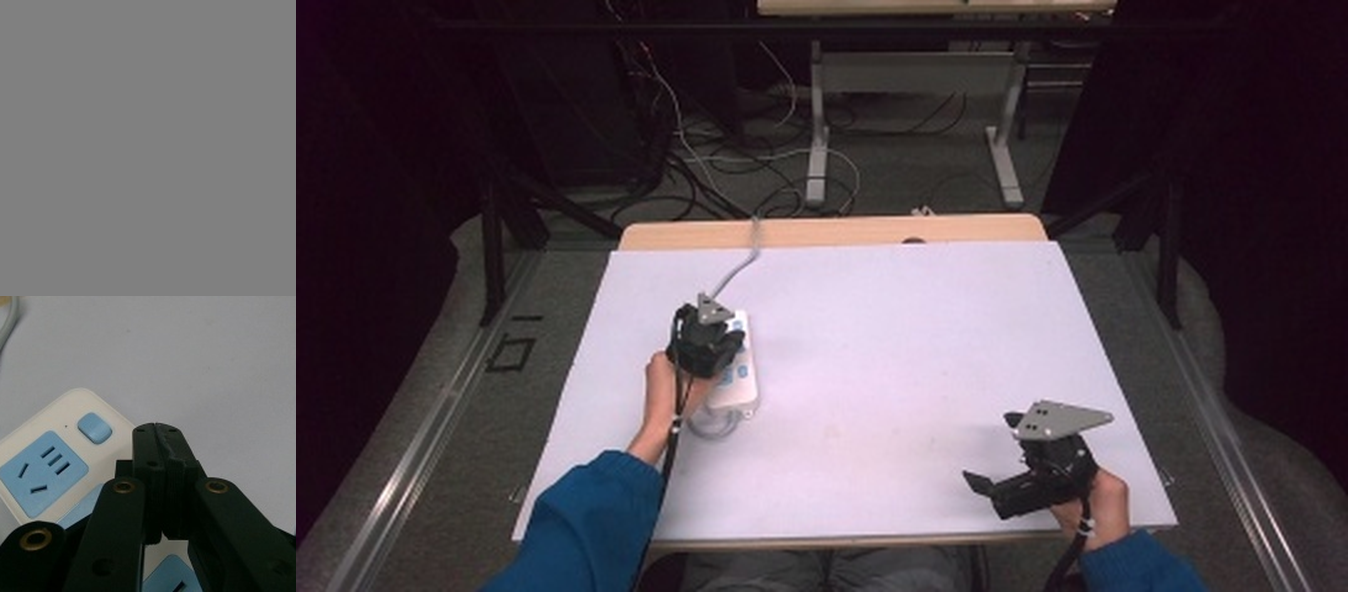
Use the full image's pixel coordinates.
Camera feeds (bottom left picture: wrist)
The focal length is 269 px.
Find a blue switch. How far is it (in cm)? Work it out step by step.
Pixel: (94, 427)
Endpoints: (86, 436), (103, 419)
Apparent span = sqrt((103 - 86)^2 + (436 - 419)^2) = 24 px
Actual span: about 1.2 cm
Depth = focal length * actual span / apparent span = 269 * 1.2 / 24 = 13.5 cm
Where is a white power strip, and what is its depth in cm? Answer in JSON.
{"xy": [53, 463], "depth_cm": 12.9}
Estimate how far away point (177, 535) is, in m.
0.08
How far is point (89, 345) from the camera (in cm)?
21.1
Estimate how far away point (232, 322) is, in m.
0.21
